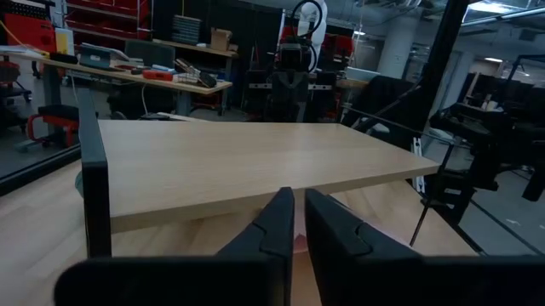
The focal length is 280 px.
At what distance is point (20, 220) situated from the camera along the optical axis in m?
0.349

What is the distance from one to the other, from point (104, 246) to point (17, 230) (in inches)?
12.36

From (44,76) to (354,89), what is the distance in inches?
119.52

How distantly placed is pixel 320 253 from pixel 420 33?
534.7 cm

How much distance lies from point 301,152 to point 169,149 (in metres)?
0.146

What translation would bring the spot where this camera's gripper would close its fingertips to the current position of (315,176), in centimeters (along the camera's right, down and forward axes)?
(2.9, 0.1, 15.4)

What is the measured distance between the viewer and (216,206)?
0.189 meters

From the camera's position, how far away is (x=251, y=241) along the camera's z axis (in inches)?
2.53

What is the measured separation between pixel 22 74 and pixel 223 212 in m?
4.030

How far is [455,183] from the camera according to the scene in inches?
28.07

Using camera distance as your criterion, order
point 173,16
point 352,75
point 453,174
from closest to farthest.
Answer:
point 453,174 < point 352,75 < point 173,16

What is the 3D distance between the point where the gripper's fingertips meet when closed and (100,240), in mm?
95

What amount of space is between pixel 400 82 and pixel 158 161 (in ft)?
8.443

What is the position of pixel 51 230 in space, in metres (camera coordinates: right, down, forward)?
(-0.282, 0.095, 0.345)

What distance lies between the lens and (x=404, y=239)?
1.533ft

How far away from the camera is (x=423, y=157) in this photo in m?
0.404

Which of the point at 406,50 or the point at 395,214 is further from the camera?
the point at 406,50

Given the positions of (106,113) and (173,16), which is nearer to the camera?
(106,113)

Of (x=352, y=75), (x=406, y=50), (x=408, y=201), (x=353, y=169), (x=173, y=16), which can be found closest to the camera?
(x=353, y=169)

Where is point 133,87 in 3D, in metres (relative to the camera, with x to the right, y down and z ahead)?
(-1.347, -0.654, 2.615)

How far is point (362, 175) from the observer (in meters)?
0.285

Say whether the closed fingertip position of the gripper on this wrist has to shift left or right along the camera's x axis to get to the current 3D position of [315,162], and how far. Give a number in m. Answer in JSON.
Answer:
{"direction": "right", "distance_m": 0.034}

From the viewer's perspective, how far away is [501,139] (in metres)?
0.687

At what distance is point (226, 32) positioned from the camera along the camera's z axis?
217.08 inches

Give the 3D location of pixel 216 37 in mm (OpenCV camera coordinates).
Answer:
(-1172, -2394, 5576)

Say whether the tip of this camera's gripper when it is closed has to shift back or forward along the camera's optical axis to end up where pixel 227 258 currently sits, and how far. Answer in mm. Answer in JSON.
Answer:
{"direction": "back", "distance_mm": 74}

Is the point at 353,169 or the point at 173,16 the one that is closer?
the point at 353,169
